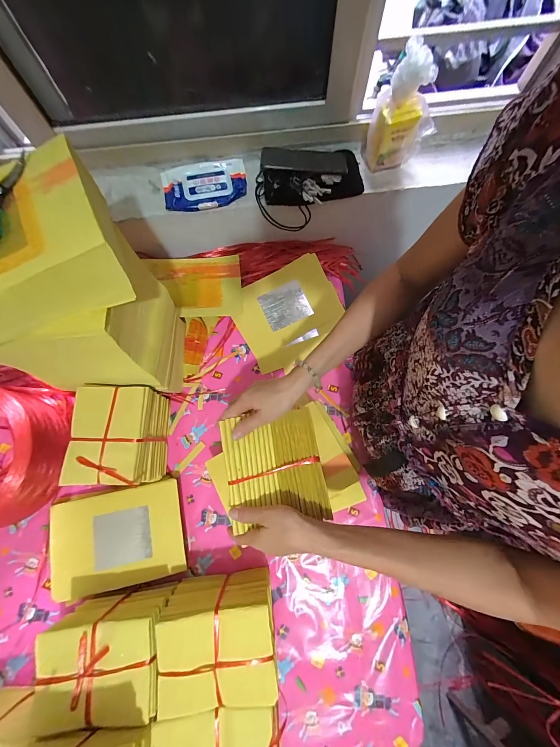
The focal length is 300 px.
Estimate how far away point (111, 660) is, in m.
0.415
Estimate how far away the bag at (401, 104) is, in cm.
54.1
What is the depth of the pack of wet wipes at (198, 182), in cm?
61.2
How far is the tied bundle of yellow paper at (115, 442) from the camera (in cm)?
55.9
